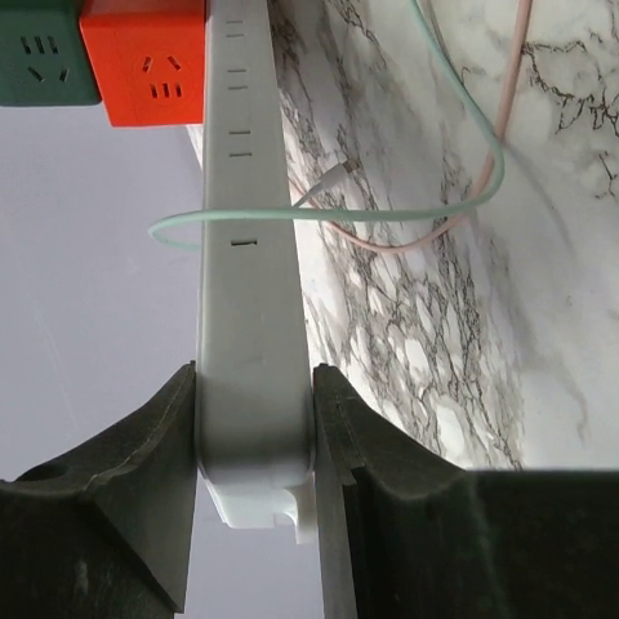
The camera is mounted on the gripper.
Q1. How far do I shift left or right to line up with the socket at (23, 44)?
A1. From here, 4.5 inches to the left.

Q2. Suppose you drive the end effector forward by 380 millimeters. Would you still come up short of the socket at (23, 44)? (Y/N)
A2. N

